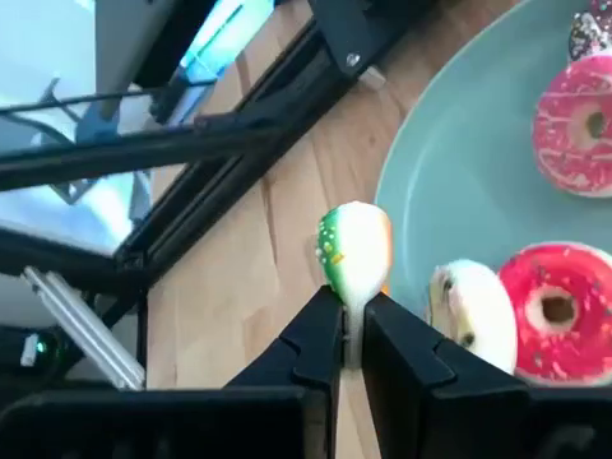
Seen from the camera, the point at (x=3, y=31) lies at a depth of 103.3 inches.
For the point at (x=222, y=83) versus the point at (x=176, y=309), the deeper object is the point at (x=222, y=83).
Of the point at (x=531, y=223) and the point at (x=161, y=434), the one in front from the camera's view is the point at (x=161, y=434).
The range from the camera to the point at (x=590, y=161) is 5.5 inches.
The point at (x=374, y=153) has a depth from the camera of 9.9 inches.
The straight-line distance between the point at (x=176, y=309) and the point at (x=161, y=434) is 14.1 inches.
